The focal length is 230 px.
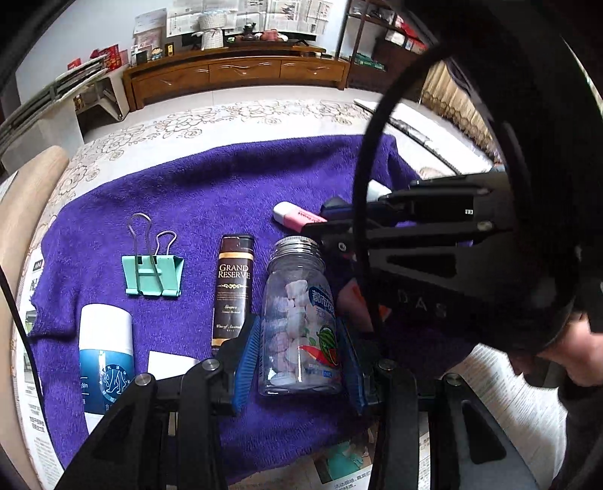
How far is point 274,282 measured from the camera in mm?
115

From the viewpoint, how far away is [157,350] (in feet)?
0.38

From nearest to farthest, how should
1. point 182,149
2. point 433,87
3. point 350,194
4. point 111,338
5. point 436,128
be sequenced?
point 111,338
point 350,194
point 182,149
point 436,128
point 433,87

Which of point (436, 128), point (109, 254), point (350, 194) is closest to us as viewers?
point (109, 254)

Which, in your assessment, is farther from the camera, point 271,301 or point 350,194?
point 350,194

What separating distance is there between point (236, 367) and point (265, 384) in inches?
0.91

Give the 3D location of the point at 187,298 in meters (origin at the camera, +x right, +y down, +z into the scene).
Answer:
(-0.070, 0.023, 0.135)

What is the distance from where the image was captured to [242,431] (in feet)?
0.33

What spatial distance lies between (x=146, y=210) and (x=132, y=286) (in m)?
0.07

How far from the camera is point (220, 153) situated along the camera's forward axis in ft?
0.56

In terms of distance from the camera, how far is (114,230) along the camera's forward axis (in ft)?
0.48

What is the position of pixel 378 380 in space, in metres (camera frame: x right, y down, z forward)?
(0.029, 0.042, 0.071)

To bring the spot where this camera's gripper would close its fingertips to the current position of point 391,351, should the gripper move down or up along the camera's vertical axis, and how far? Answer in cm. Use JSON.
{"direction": "down", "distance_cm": 2.2}

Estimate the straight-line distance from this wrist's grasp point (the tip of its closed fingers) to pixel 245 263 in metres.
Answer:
0.05

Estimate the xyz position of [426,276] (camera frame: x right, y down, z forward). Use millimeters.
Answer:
(39, 4, 63)

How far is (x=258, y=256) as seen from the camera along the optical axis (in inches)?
6.18

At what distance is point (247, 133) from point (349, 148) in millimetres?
134

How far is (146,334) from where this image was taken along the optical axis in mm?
118

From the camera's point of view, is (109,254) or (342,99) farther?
(342,99)

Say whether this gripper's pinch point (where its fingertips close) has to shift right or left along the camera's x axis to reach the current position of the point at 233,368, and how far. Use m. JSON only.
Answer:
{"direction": "left", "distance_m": 0.023}

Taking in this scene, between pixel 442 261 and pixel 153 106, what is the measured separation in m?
2.01

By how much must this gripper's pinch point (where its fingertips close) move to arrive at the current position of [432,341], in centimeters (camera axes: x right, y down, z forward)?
(9.4, 2.1, 0.6)

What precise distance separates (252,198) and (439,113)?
279.5 cm

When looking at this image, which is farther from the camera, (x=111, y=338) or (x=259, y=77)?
(x=259, y=77)

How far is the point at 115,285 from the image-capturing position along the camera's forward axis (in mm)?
129

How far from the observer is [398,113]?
38.2 cm

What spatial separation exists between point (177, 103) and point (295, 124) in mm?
1586
